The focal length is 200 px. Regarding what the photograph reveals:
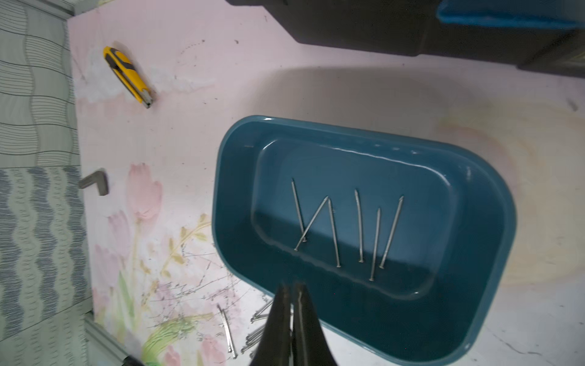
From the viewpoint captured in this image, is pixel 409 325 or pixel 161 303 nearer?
pixel 409 325

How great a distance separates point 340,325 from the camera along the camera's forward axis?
0.183 metres

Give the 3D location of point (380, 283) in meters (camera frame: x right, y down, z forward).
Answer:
(0.098, 0.105, 0.222)

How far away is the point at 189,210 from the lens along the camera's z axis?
1.146 feet

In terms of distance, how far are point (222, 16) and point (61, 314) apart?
30.76 inches

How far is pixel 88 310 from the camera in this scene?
0.585 m

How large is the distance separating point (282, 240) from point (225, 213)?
0.081 m

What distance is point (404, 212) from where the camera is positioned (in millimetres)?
205

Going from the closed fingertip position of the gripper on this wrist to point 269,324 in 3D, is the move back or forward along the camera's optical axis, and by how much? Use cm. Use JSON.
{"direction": "back", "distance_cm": 2.5}

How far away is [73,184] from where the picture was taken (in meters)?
0.529

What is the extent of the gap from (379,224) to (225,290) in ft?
0.858

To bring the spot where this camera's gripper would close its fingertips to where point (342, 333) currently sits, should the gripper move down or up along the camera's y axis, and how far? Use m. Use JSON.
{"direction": "down", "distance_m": 0.075}

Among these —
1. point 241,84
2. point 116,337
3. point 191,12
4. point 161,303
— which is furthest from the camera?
point 116,337

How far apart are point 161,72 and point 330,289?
1.312 feet

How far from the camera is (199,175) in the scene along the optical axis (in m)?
0.330

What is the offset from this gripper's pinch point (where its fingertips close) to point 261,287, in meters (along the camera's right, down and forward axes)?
(-0.030, 0.054, 0.118)

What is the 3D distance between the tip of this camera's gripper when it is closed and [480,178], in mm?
142

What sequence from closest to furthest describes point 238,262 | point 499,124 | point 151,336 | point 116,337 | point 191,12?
point 499,124 < point 238,262 < point 191,12 < point 151,336 < point 116,337

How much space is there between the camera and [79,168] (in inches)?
21.14

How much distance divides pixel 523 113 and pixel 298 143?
7.71 inches

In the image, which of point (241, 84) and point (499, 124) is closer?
point (499, 124)

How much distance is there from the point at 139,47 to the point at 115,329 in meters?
0.606

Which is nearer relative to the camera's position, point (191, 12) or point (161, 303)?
point (191, 12)

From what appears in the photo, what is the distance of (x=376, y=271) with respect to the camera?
0.223m

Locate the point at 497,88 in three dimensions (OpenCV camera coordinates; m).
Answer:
(0.172, -0.069, 0.170)

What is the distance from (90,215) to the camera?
50.4 cm

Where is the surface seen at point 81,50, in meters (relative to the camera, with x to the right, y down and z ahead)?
(-0.452, -0.260, 0.444)
